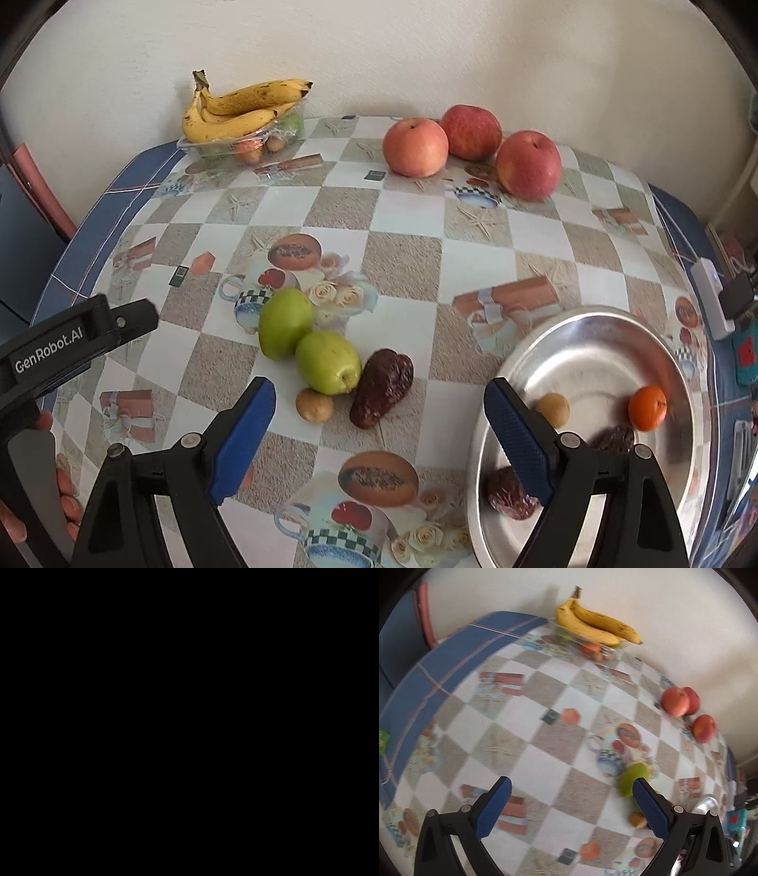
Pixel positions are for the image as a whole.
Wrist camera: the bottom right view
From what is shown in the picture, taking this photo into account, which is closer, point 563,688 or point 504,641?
point 563,688

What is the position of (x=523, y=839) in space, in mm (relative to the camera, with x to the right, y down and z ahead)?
(-59, 132, 141)

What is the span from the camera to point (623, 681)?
293 millimetres

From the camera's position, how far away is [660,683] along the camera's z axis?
13.41 inches

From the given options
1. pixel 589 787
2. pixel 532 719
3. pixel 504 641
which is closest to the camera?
pixel 589 787

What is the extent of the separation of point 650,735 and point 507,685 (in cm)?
27.4

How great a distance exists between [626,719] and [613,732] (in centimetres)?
3.8

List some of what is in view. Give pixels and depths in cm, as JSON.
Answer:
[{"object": "green fruit", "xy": [630, 777], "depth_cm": 17.8}]

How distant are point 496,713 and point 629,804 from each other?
244 mm

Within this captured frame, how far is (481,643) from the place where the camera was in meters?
0.263

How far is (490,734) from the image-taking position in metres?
0.187

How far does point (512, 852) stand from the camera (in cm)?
12.9

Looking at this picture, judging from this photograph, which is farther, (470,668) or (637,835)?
(470,668)

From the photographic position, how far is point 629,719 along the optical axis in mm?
249

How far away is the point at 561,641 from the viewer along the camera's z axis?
1.030 ft

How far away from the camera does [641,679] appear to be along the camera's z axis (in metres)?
0.322

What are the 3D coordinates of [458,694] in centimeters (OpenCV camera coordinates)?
(-20.4, -7.3, 19.7)

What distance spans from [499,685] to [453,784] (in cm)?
17.5
